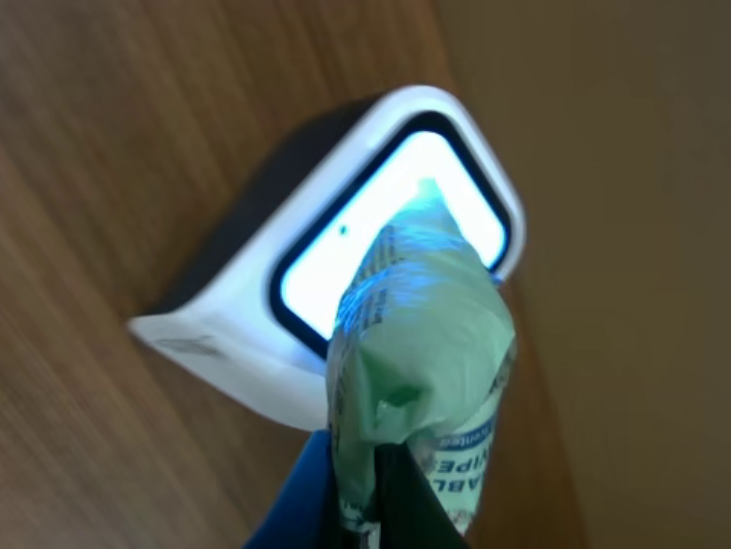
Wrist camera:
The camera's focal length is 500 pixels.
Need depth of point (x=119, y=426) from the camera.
18.3 cm
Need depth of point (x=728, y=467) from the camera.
32.3 cm
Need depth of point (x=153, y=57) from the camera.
18.3 cm
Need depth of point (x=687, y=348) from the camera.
29.8 cm
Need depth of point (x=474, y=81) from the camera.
30.1 cm
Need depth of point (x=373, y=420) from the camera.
8.1 cm
